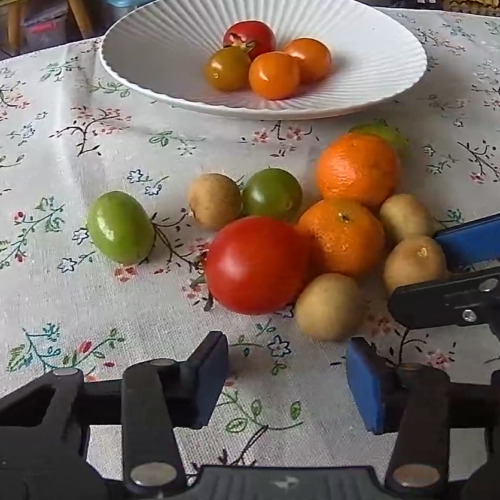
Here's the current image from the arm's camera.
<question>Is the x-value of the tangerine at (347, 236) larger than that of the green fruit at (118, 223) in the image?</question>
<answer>yes</answer>
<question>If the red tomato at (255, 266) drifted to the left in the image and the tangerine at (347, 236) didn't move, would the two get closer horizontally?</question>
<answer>no</answer>
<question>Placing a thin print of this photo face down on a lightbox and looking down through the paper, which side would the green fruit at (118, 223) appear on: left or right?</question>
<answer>right</answer>
